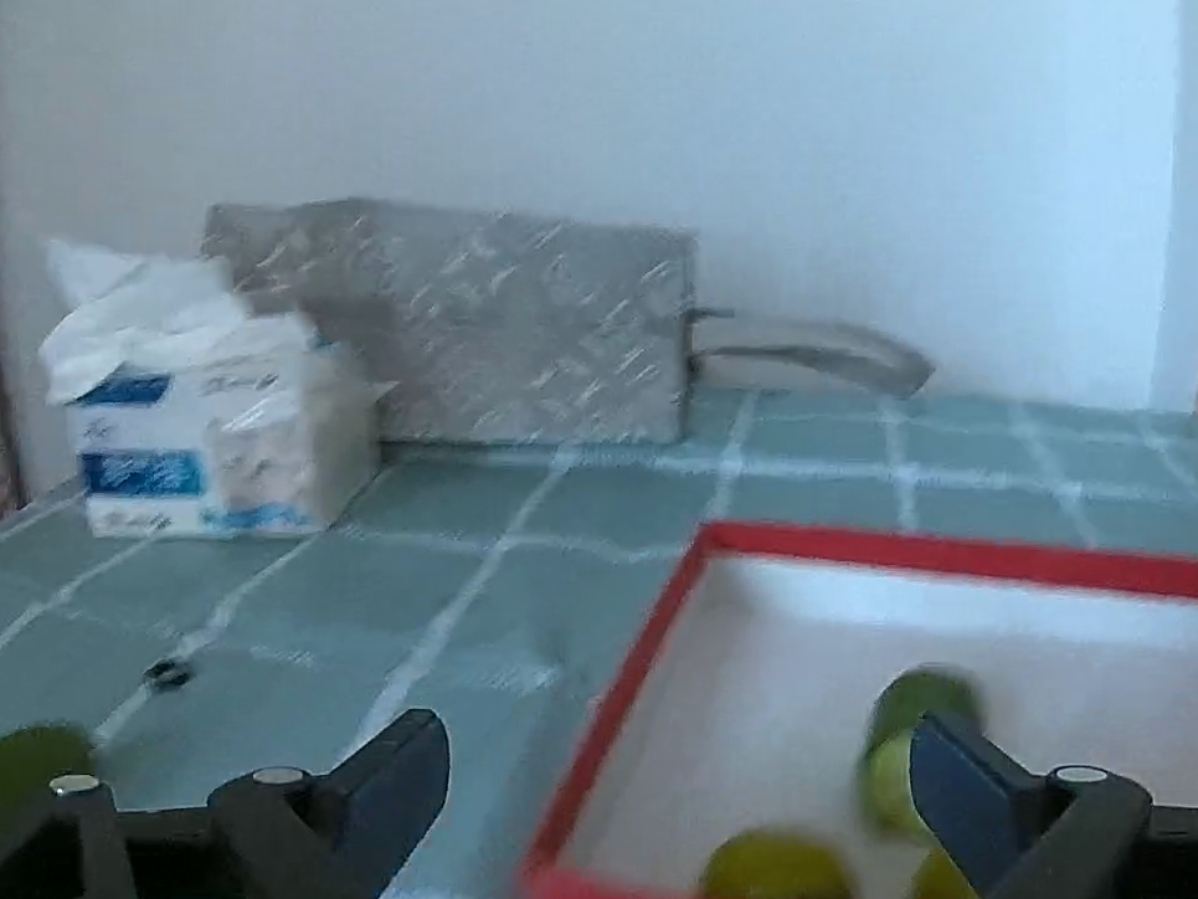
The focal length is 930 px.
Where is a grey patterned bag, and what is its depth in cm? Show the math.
Position in the image: (507, 328)
Endpoints: (437, 440), (451, 211)
Apparent span = sqrt((451 - 437)^2 + (440 - 211)^2) = 229 px
Actual span: about 12.7 cm
Distance = focal length * actual span / apparent span = 930 * 12.7 / 229 = 51.6 cm
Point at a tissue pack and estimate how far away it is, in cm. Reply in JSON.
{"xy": [266, 441], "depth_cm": 38.0}
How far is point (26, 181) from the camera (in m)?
0.806
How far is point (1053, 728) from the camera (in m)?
0.274
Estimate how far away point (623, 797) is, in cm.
24.8
